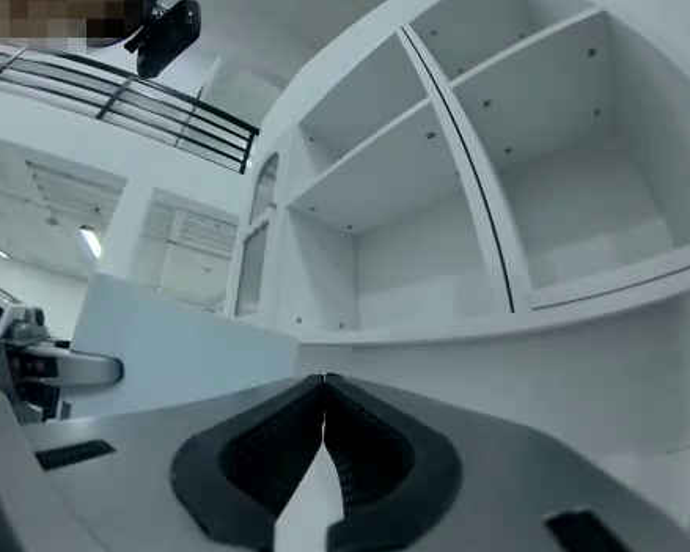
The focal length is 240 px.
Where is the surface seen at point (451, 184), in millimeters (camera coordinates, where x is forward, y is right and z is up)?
(474, 237, 195)

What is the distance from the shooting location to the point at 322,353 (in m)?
0.53

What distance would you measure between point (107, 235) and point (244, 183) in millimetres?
1245

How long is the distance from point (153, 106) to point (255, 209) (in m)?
2.42

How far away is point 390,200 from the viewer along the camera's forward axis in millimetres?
537

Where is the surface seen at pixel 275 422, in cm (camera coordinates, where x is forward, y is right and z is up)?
(8.0, -2.5, -5.5)

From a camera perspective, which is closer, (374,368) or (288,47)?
(374,368)

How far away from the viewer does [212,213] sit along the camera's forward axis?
6.103 ft

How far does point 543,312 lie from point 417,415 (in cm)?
16.5

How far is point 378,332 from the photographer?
289 mm

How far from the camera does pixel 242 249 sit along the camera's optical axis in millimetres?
691

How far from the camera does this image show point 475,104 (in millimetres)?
283

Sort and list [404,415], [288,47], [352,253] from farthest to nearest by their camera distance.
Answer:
[288,47] > [352,253] > [404,415]

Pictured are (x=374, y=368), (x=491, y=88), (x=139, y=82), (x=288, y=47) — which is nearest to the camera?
(x=491, y=88)

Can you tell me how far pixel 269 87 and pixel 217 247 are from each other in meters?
2.71

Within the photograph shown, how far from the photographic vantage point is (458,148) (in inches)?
9.85

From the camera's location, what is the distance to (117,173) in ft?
4.03

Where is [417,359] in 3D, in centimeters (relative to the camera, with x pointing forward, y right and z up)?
(49.2, 15.5, -17.9)

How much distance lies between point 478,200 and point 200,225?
2.47m

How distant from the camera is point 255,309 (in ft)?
1.77

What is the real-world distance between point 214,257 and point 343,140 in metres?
2.70

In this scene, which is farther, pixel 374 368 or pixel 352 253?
pixel 352 253

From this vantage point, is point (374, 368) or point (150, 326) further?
point (374, 368)
